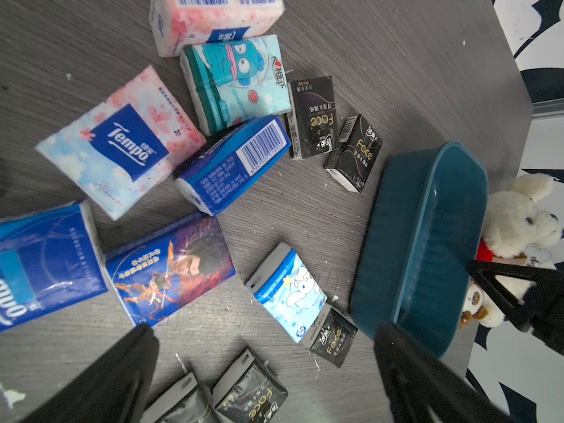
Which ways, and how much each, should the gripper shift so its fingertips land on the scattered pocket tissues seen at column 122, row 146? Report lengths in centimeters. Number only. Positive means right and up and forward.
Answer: (-7.9, 5.5, 7.2)
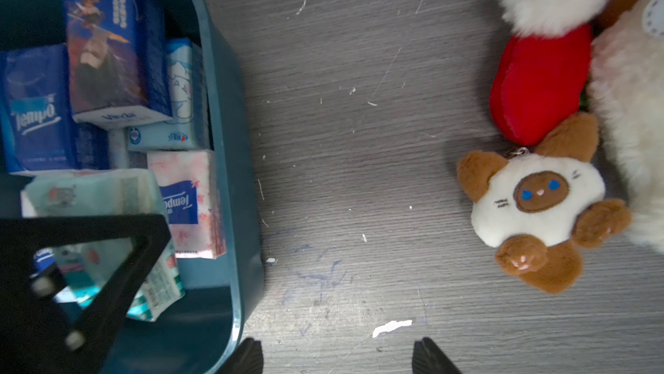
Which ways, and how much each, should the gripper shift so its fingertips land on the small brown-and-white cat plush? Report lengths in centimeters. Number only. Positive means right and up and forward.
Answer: (11.9, 2.1, 7.6)
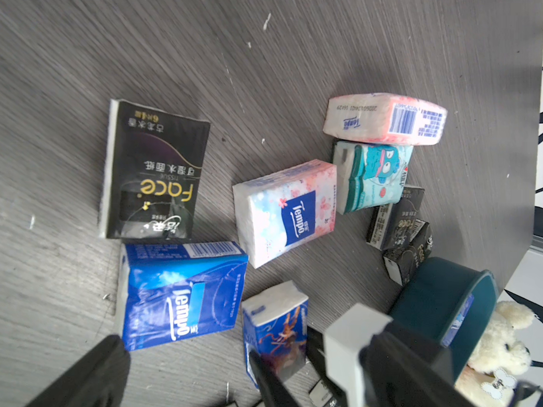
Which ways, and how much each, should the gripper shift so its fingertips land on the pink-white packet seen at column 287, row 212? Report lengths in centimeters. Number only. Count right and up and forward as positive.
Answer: (3.0, 0.5, 8.9)
